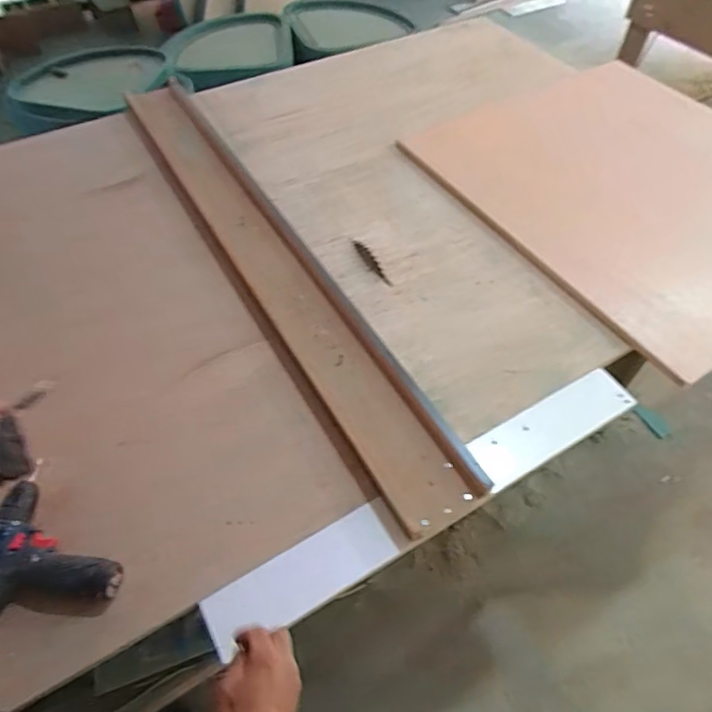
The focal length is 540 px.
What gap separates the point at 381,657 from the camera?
4.456 ft

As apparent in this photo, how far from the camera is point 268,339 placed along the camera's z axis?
0.953 metres

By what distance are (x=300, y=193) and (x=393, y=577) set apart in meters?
1.020

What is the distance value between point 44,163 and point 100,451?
794 mm

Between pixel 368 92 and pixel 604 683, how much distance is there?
65.08 inches

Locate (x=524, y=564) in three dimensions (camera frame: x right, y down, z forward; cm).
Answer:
(47.3, 58.4, 150.2)

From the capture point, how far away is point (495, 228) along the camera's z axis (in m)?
1.144

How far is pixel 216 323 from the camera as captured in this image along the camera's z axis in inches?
38.97

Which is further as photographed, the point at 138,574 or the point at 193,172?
the point at 193,172

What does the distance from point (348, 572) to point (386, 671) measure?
0.800m

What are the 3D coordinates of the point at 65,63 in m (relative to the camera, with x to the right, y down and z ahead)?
(-1.223, -1.231, 2.262)

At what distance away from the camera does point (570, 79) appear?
55.35 inches

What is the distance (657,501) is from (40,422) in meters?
1.656

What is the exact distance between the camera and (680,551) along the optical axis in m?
1.568

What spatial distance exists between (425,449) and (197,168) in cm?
80.1

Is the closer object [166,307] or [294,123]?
[166,307]

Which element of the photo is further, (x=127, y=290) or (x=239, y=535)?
(x=127, y=290)

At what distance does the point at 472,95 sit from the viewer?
142.1cm

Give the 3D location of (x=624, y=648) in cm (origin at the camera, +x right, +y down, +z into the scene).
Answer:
(70.8, 77.2, 141.5)

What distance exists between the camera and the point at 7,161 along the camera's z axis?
1.216m

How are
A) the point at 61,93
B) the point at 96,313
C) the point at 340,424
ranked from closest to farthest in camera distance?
the point at 340,424, the point at 96,313, the point at 61,93

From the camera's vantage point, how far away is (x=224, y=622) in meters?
0.680

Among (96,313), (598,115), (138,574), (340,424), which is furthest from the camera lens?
(598,115)
